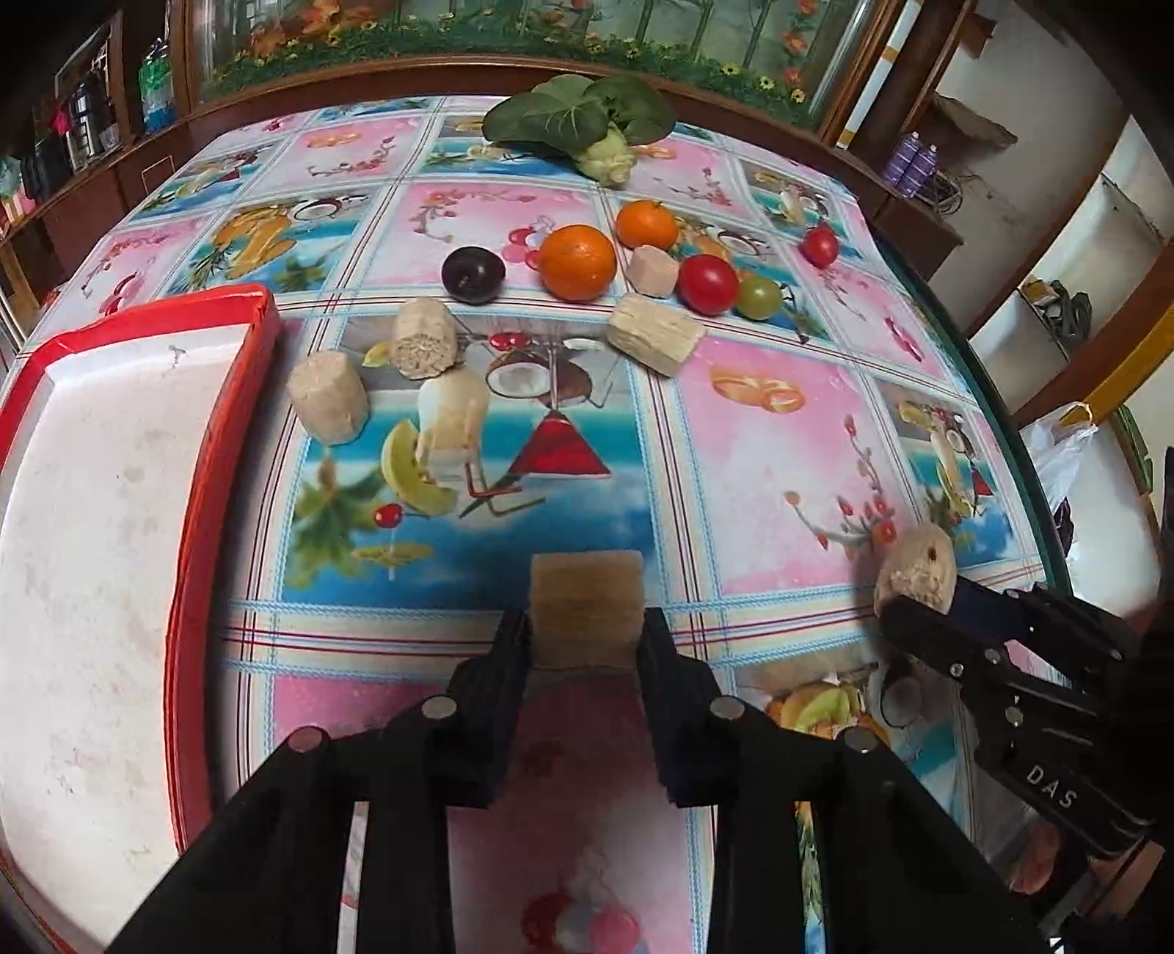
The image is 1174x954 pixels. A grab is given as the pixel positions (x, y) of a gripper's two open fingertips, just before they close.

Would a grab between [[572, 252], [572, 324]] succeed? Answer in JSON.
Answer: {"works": true}

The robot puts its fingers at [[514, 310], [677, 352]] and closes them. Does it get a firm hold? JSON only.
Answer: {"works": false, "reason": "misses"}

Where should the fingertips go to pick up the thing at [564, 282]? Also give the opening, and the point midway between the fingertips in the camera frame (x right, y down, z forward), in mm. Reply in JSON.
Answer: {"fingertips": [[514, 274], [629, 289]], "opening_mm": 53, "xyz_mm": [-4, -102, 187]}

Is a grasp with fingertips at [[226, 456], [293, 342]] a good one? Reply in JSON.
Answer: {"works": false, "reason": "misses"}

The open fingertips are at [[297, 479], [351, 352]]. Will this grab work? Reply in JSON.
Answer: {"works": true}

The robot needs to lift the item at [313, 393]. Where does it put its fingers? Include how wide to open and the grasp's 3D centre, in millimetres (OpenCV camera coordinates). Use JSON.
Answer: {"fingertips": [[298, 478], [368, 355]], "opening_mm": 55, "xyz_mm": [-85, -33, 137]}

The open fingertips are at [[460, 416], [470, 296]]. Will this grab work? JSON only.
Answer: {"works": false, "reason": "slips"}

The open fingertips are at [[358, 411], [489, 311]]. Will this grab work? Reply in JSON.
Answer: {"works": false, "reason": "blocked"}

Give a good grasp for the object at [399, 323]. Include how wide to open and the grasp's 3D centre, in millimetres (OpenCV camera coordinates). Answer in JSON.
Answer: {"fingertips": [[368, 350], [486, 348]], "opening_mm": 46, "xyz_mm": [-58, -60, 157]}

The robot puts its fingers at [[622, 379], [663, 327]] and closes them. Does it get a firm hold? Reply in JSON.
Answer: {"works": true}

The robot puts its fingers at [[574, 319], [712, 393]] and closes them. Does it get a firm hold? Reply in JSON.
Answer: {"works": true}

